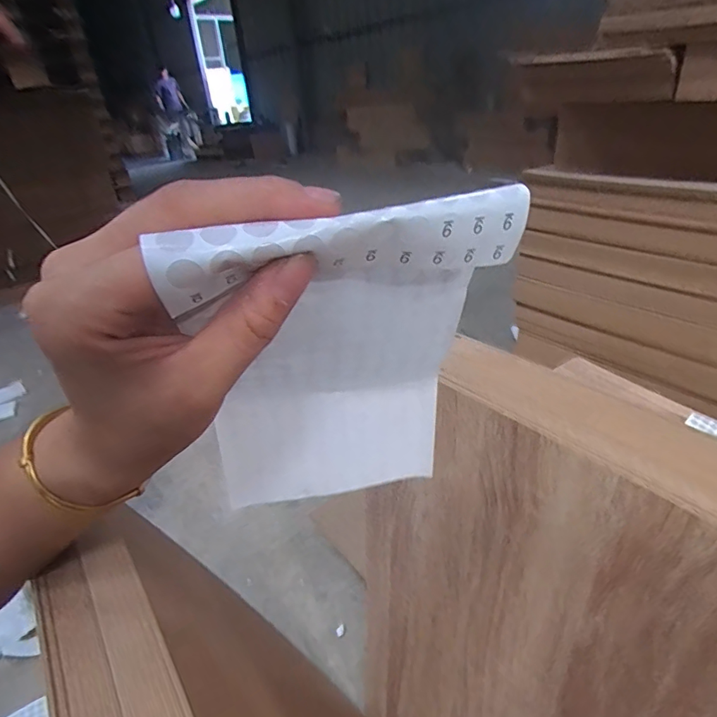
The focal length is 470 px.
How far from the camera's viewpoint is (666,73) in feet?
2.153

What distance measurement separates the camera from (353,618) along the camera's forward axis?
30.87 inches

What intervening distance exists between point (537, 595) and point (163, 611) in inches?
9.69

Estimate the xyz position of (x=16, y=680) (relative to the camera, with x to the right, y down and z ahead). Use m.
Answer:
(-0.556, 0.523, 0.758)

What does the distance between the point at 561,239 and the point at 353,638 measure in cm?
80.3

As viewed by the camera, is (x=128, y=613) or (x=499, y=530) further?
(x=499, y=530)

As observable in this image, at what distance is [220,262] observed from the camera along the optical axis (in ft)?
0.440

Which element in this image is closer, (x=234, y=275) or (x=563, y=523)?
(x=234, y=275)

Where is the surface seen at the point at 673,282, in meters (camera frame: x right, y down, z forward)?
(0.551, -0.132, 0.819)

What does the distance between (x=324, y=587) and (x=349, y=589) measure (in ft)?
0.154

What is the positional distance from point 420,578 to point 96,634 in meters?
0.307

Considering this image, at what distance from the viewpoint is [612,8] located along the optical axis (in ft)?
2.153

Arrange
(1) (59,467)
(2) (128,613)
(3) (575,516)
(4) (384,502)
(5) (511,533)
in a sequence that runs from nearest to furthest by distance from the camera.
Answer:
(1) (59,467), (2) (128,613), (3) (575,516), (5) (511,533), (4) (384,502)

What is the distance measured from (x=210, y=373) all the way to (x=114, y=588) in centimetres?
16.4

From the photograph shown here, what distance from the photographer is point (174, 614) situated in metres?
0.243

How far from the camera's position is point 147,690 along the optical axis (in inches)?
7.73

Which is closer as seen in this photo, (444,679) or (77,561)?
(77,561)

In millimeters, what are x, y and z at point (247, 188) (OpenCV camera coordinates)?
(-33, -51, 141)

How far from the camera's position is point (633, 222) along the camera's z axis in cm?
79.4

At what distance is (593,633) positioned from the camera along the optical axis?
297 millimetres

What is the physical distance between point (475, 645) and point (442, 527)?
11.8 cm

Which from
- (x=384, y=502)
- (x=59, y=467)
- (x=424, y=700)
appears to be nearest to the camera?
(x=59, y=467)

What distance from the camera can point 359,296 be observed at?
195 millimetres
